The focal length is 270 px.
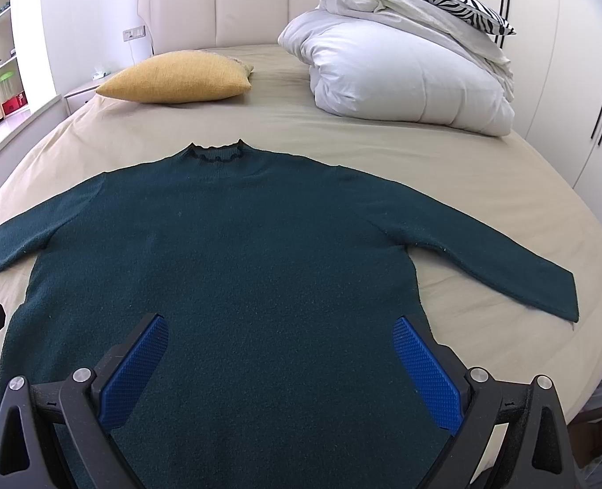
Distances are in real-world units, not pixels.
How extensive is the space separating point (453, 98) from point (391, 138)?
0.931 feet

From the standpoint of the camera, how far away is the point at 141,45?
1307 millimetres

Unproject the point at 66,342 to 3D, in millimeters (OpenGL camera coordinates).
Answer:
(-246, -106, -193)

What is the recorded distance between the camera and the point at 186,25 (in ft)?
3.957

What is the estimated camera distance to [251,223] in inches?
13.25

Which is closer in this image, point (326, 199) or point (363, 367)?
point (363, 367)

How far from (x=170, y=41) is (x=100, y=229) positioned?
68.15 inches

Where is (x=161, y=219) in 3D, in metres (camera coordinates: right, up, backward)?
(-0.184, 0.033, -0.326)

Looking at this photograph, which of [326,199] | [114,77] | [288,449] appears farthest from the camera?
[114,77]

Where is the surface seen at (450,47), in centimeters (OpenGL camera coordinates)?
(44.2, 55.6, -53.8)

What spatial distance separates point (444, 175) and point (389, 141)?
14.4 centimetres

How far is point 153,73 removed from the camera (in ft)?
1.853

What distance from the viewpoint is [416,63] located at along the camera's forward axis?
1.742 feet

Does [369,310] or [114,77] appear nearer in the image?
[369,310]

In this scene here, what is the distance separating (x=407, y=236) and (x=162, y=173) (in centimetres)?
38.6

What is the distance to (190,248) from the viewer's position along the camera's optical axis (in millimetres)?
301

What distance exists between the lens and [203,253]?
301 millimetres

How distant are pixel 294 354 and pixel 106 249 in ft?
0.858

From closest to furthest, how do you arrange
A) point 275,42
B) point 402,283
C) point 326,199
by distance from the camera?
1. point 402,283
2. point 326,199
3. point 275,42

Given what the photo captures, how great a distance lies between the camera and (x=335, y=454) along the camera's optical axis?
0.578ft

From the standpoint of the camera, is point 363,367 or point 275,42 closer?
point 363,367

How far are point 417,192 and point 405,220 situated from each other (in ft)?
0.287

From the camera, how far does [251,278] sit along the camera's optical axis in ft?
0.938
